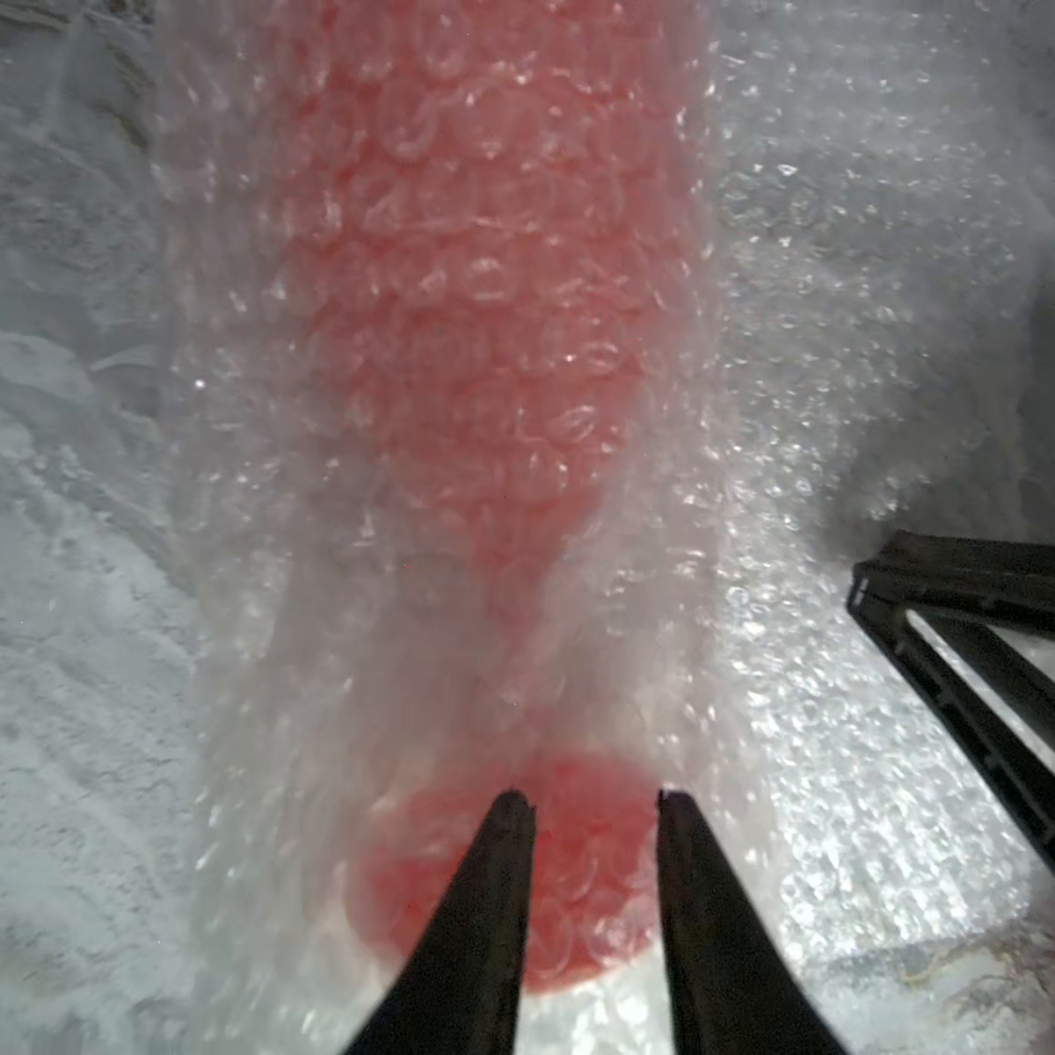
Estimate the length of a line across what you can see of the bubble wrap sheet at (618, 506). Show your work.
Actual size ≈ 24.2 cm
Edge pixels: (186, 528), (1014, 487)
Apparent size = √((1014 − 186)² + (528 − 487)²) = 829 px
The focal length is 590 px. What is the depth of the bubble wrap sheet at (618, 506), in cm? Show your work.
Distance from the camera = focal length × actual size / apparent size = 590 × 24.2 / 829 = 17.2 cm
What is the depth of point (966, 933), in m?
0.194
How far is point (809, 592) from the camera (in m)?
0.180
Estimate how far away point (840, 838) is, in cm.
18.5
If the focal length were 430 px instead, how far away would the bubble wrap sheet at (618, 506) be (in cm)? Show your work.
Distance from the camera = focal length × actual size / apparent size = 430 × 24.2 / 829 = 12.6 cm
